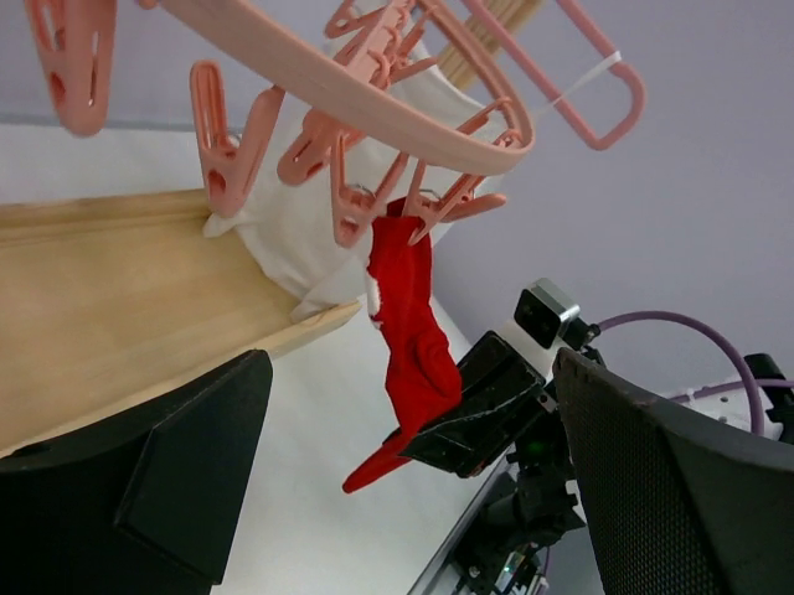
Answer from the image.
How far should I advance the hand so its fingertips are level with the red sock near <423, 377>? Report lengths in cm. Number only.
7.0
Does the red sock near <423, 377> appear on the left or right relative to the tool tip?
right
